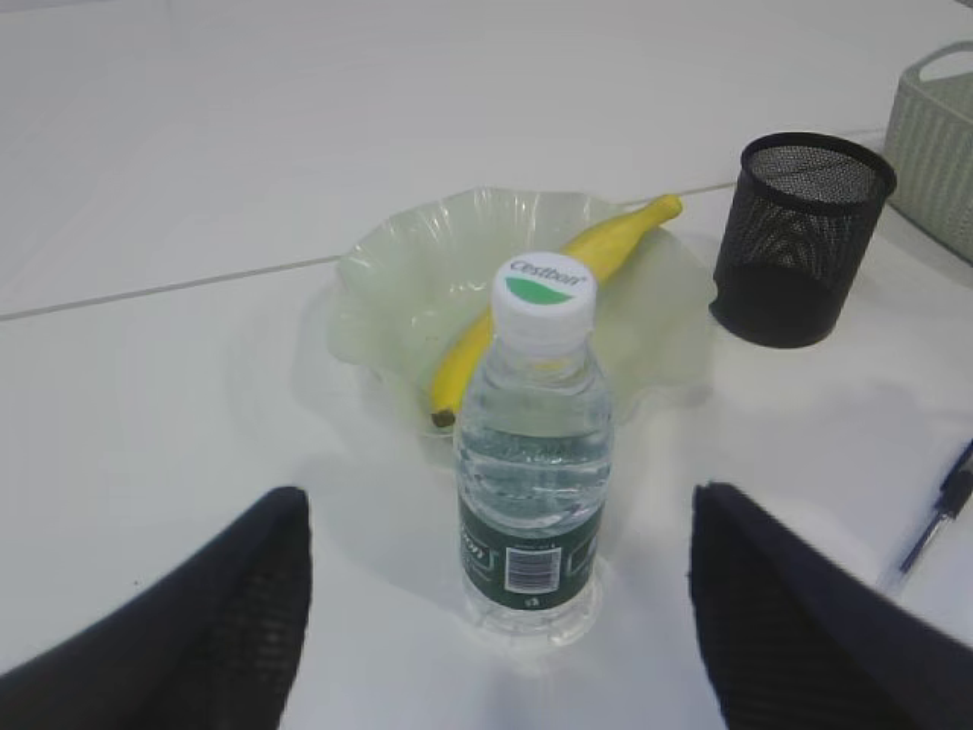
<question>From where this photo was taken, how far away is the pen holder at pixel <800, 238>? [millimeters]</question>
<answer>414 millimeters</answer>
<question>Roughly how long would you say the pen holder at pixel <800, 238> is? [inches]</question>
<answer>5.1 inches</answer>
